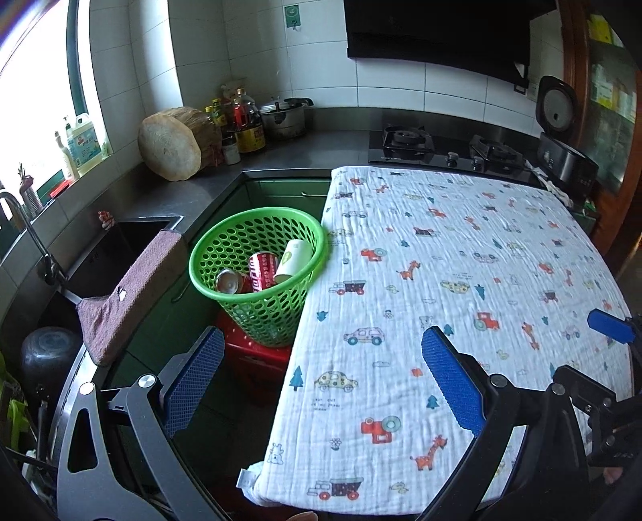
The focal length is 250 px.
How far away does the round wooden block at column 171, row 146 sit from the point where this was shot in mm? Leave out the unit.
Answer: 719
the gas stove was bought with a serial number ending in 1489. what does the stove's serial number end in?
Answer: 1489
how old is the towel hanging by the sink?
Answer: i can't tell how old the towel is from a photo.
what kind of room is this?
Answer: a kitchen
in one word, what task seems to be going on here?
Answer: tidying
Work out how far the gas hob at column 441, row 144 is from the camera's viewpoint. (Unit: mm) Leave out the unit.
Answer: 912
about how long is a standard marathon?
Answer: about 42 kilometres
